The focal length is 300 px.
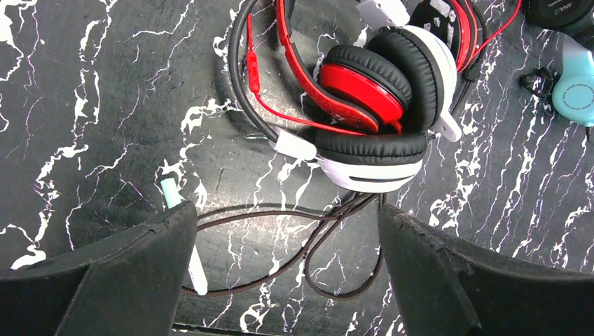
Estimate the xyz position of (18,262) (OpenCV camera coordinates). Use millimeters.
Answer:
(-235, 79, 258)

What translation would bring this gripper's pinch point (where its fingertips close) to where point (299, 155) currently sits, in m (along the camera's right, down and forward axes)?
(0.009, -0.031, 0.108)

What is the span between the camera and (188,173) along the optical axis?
29.1 cm

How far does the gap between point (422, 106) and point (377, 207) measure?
0.148m

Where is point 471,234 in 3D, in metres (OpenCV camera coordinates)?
(0.256, 0.090, 0.427)

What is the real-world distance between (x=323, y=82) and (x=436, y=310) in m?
0.223

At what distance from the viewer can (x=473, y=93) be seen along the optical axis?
1.269ft

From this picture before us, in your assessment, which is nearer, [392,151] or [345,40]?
[392,151]

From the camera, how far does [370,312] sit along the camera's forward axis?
0.391 metres

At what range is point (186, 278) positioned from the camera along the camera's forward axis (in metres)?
0.307

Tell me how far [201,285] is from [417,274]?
0.256 metres

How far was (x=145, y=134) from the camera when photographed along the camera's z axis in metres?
0.273

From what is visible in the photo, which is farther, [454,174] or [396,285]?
[454,174]

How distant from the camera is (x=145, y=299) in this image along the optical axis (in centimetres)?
9.4

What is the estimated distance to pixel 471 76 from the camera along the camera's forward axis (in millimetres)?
375

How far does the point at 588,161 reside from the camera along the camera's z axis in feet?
1.594

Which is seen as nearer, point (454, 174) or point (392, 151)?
point (392, 151)

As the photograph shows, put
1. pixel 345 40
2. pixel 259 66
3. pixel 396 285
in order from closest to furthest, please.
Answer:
pixel 396 285 → pixel 259 66 → pixel 345 40

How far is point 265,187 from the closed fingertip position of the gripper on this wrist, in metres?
0.170

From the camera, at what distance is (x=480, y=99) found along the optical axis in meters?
0.392

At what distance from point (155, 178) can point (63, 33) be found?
0.451 ft

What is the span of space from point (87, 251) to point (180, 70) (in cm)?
22.7

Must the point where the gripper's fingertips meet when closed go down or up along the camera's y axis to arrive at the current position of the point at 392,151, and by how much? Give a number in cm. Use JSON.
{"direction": "up", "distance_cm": 3.3}

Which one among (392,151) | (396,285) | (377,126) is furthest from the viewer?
(377,126)

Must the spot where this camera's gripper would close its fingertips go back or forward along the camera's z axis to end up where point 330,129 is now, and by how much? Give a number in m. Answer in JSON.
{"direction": "forward", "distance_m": 0.107}

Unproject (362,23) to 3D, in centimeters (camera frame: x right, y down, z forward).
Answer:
(7.6, -15.8, 32.3)

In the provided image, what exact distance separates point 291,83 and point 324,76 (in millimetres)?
50
